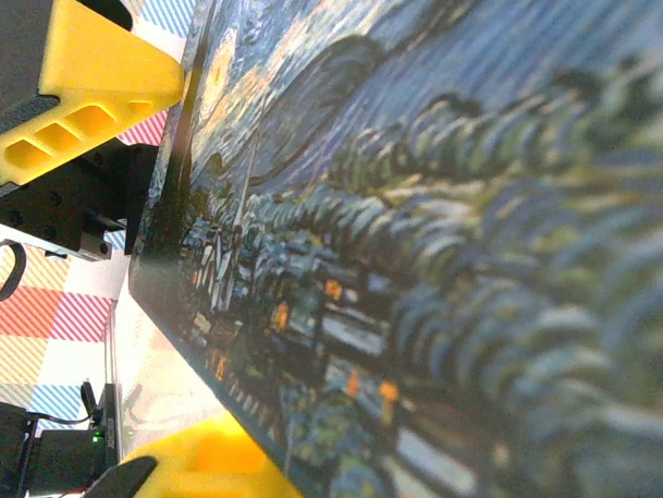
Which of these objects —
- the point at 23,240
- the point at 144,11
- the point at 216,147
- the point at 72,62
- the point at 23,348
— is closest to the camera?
the point at 216,147

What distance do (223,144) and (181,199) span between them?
0.03 meters

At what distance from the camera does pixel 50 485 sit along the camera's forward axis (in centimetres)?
41.9

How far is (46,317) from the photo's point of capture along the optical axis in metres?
0.68

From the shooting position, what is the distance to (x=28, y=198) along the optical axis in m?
0.16

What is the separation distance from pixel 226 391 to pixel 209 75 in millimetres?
84

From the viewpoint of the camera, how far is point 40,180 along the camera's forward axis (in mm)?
170

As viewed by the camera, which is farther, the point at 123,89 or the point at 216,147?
the point at 123,89

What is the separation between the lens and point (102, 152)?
209 mm

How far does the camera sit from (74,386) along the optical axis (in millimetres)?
738

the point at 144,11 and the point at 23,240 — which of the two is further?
the point at 144,11

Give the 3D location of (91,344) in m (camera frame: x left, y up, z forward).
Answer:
(0.411, -0.164, 0.729)

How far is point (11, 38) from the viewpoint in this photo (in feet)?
0.39

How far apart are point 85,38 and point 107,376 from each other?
0.58 meters

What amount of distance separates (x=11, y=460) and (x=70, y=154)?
16.28 inches

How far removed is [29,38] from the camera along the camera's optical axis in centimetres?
11.8

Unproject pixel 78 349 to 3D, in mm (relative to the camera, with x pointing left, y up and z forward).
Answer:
(430, -170, 722)

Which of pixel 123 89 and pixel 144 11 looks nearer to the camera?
pixel 123 89

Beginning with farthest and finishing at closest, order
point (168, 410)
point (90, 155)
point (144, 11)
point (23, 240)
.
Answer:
point (144, 11) → point (168, 410) → point (90, 155) → point (23, 240)

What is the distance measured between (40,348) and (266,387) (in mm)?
795

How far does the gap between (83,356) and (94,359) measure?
0.02 meters

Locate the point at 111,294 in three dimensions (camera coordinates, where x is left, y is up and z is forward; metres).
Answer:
(0.371, -0.077, 0.718)

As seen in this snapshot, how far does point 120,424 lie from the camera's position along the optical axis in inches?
17.82
